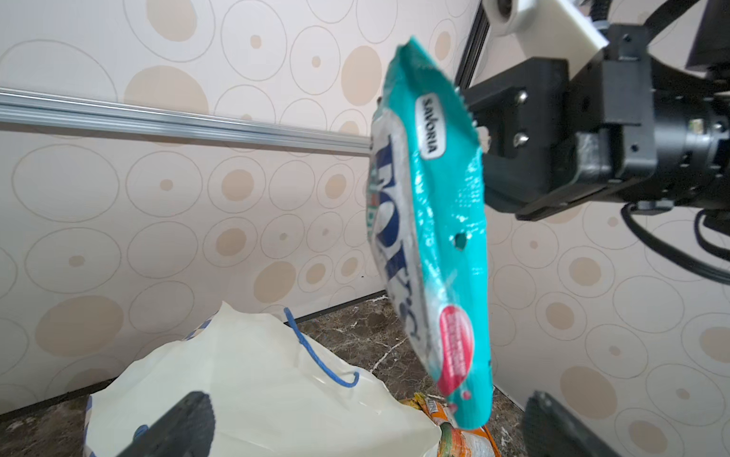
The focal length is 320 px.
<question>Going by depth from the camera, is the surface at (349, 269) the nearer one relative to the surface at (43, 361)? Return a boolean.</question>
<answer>False</answer>
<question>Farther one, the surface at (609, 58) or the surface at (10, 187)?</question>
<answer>That's the surface at (10, 187).</answer>
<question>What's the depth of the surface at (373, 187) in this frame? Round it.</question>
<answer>About 12 cm.</answer>
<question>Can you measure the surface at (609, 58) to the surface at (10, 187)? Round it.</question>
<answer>Estimated: 59 cm.</answer>
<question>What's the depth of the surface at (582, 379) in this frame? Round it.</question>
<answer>Maybe 70 cm.</answer>
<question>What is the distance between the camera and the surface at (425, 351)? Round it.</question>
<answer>Its depth is about 12 cm.</answer>
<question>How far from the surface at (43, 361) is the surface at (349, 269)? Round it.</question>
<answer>roughly 61 cm</answer>
